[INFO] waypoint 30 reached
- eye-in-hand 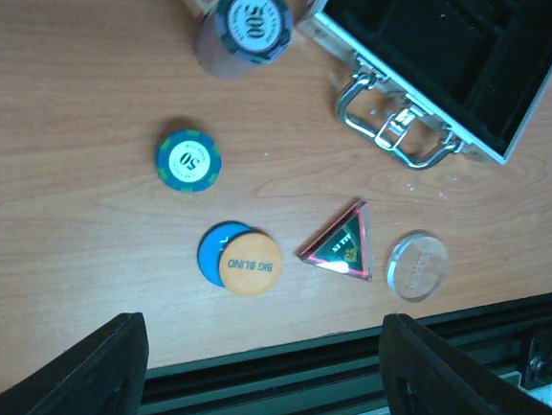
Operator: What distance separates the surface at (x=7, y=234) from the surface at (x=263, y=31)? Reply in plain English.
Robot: The surface at (x=263, y=31) lies at a distance from the surface at (x=7, y=234) of about 192 mm.
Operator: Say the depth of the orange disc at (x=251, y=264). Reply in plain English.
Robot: The orange disc at (x=251, y=264) sits 275 mm from the camera.
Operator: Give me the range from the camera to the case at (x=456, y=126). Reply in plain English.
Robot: The depth of the case at (x=456, y=126) is 287 mm.
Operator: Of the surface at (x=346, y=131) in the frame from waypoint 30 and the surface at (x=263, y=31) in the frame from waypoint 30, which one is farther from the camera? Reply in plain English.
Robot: Looking at the surface at (x=263, y=31) in the frame from waypoint 30 and the surface at (x=346, y=131) in the frame from waypoint 30, the one further back is the surface at (x=346, y=131) in the frame from waypoint 30.
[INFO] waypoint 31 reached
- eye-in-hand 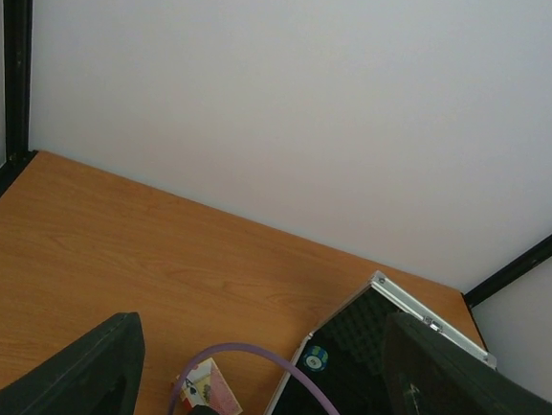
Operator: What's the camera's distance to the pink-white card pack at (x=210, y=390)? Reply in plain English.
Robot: From the viewpoint of this photo, the pink-white card pack at (x=210, y=390) is 547 mm away.
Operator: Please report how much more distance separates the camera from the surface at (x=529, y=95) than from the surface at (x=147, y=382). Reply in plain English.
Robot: Subtracting the depth of the surface at (x=147, y=382) from that of the surface at (x=529, y=95) gives 157 mm.
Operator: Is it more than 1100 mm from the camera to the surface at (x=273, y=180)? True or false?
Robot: False.
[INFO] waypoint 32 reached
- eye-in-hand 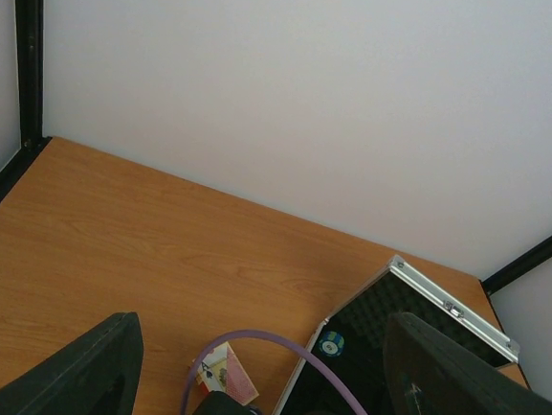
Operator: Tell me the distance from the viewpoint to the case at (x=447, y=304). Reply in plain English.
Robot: The camera is separated from the case at (x=447, y=304) by 519 mm.
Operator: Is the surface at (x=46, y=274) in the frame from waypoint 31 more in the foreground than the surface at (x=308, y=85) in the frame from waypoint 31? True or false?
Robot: True.
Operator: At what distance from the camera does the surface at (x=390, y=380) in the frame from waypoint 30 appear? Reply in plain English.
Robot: Measured from the camera, the surface at (x=390, y=380) in the frame from waypoint 30 is 89 mm away.
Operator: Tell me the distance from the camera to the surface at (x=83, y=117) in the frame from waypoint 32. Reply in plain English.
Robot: The depth at the surface at (x=83, y=117) in the frame from waypoint 32 is 717 mm.
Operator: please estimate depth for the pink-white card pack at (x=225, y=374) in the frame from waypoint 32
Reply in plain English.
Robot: The range from the camera to the pink-white card pack at (x=225, y=374) in the frame from waypoint 32 is 549 mm.
